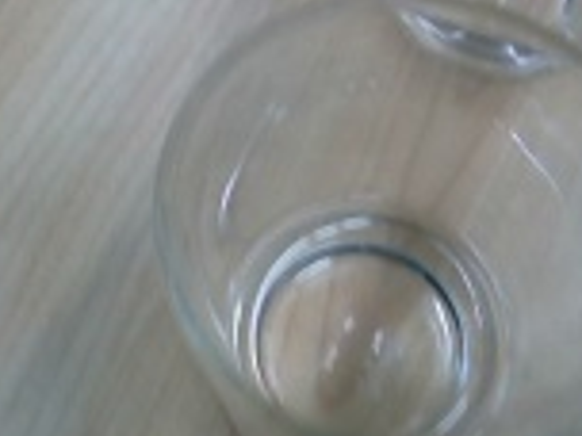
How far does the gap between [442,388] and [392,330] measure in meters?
0.016

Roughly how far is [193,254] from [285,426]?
4.5cm

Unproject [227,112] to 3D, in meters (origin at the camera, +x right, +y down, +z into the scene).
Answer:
(-0.017, -0.028, 0.216)

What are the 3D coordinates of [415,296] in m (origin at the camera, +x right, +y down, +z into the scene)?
(0.029, 0.018, 0.195)

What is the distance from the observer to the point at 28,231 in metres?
0.203

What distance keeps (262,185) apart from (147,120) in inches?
1.41

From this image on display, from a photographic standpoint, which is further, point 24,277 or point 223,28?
point 223,28

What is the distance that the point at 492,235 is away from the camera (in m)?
0.204

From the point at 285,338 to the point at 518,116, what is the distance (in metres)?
0.087

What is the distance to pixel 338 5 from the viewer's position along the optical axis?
23.0 centimetres

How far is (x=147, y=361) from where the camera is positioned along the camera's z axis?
19.2 centimetres

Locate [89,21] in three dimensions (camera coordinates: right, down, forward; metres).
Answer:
(-0.056, -0.055, 0.226)

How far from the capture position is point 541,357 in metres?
0.195

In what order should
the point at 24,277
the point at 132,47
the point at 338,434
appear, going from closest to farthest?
the point at 338,434
the point at 24,277
the point at 132,47

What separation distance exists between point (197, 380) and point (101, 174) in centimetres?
5.7

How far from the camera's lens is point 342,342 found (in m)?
0.191

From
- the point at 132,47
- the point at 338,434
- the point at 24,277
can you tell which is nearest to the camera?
the point at 338,434

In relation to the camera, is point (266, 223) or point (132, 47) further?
point (132, 47)

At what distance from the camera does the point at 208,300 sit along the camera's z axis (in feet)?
0.638

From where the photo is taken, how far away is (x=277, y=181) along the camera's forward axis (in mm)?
207

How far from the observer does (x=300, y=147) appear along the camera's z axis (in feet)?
0.697

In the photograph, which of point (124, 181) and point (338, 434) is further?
point (124, 181)

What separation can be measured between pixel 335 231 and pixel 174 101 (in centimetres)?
5.7
